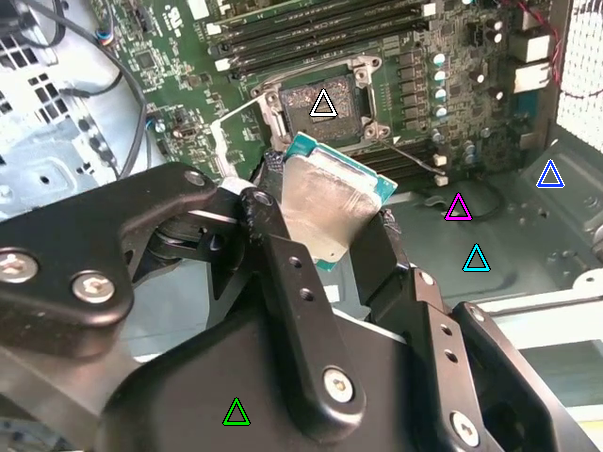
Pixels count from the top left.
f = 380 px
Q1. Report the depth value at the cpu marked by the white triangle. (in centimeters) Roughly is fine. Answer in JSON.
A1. {"answer_cm": 29}

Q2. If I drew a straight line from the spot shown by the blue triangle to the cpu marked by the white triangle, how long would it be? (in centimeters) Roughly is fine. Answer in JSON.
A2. {"answer_cm": 17}

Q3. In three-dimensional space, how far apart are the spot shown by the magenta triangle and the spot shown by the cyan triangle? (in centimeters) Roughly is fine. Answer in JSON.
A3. {"answer_cm": 6}

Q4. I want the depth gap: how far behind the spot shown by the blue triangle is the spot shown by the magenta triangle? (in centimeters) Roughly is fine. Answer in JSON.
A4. {"answer_cm": 6}

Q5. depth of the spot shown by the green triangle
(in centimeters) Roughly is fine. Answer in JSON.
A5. {"answer_cm": 6}

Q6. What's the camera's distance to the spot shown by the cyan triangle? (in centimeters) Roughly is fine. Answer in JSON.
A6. {"answer_cm": 27}

